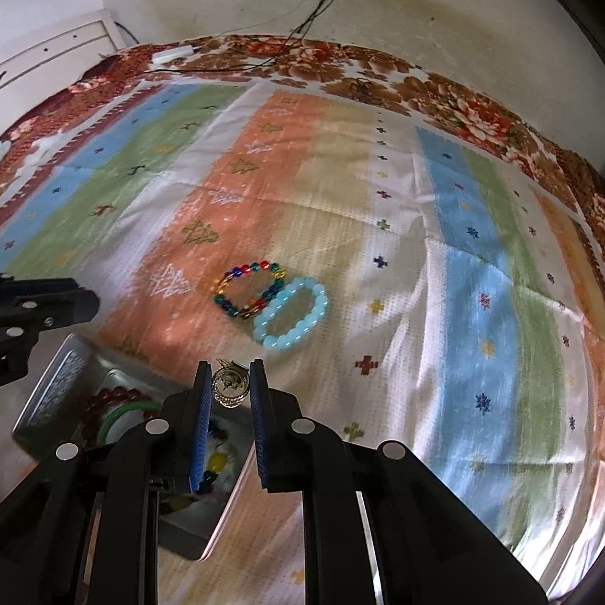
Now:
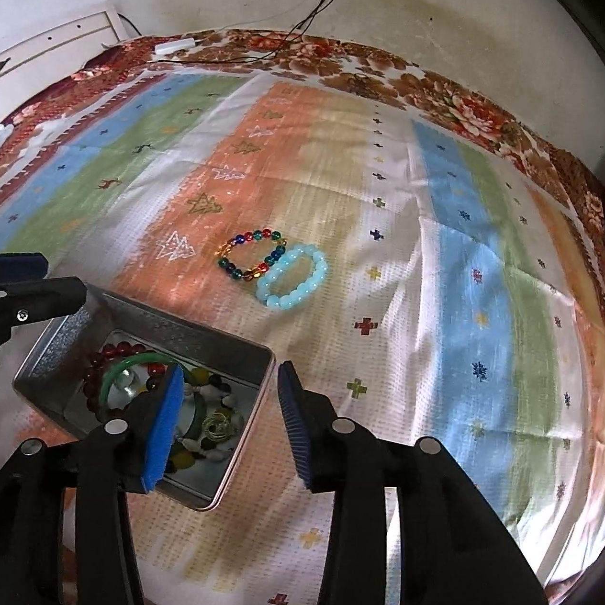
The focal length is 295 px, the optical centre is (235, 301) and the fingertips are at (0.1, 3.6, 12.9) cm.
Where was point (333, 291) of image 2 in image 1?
[333, 328]
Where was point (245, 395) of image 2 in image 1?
[241, 442]
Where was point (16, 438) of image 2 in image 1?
[21, 473]
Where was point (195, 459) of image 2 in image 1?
[191, 501]
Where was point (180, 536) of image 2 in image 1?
[178, 570]
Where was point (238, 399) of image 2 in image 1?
[233, 447]
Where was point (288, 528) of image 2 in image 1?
[281, 567]
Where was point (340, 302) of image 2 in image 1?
[339, 340]
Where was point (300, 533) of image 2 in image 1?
[292, 571]
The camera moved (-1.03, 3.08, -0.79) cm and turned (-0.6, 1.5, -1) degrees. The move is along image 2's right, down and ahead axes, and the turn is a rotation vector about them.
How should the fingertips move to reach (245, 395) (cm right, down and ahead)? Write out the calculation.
In image 1: (241, 442)
Lens distortion: too large to triangulate
Depth by eye ≈ 19.8 cm
Right of the camera ≈ 0.7 cm
Down from the camera ≈ 6.5 cm
Offset = (right, down, depth) - fingertips = (0.7, 6.5, 19.8) - (0.1, 3.6, 12.9) = (0.6, 2.9, 6.9) cm
Between the fingers? no
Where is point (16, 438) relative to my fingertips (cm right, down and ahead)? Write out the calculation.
In image 1: (21, 473)
Lens distortion: too large to triangulate
Depth by eye ≈ 17.2 cm
Right of the camera ≈ -18.0 cm
Down from the camera ≈ 11.2 cm
Offset = (right, down, depth) - fingertips = (-18.0, 11.2, 17.2) - (0.1, 3.6, 12.9) = (-18.1, 7.6, 4.3) cm
Between the fingers? no
